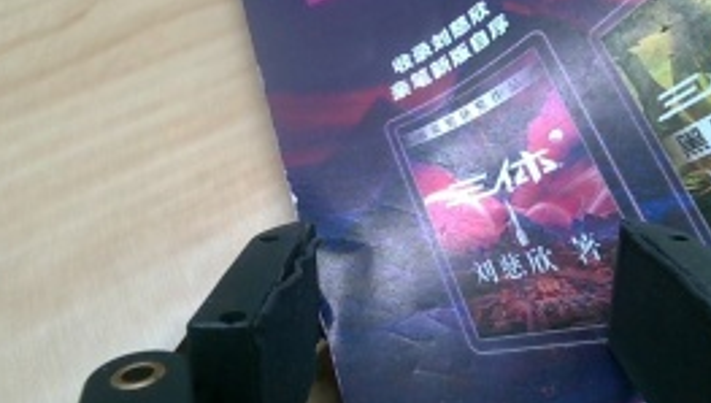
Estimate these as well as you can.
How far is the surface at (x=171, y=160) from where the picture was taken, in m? 0.138 m.
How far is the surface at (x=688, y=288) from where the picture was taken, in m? 0.069 m.
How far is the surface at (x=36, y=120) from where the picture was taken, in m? 0.146 m.
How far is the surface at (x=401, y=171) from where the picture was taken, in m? 0.114 m.
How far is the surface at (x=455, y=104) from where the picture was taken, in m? 0.118 m.
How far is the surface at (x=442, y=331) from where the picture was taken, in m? 0.095 m.
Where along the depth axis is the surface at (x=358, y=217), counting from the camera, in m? Its depth is about 0.109 m.
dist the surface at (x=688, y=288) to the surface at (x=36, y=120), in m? Roughly 0.142 m.
